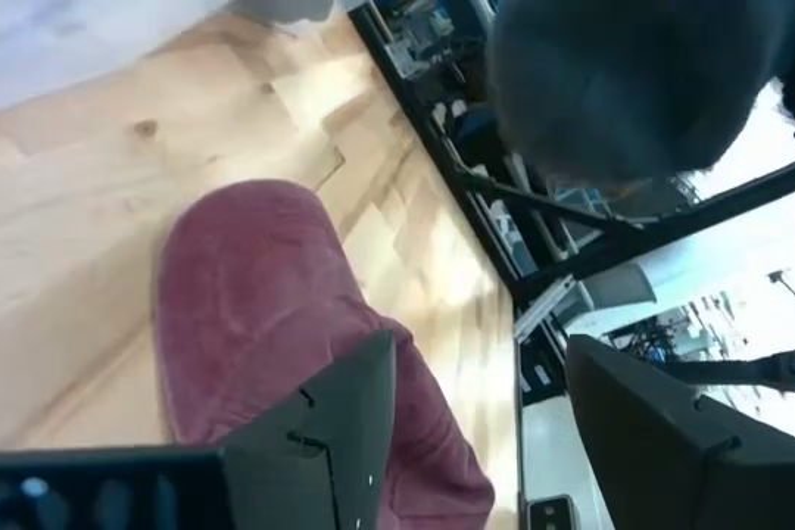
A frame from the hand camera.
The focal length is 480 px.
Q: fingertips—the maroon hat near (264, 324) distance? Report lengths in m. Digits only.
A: 0.173
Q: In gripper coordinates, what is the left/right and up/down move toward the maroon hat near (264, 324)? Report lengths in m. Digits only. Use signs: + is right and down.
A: [-0.104, 0.056]
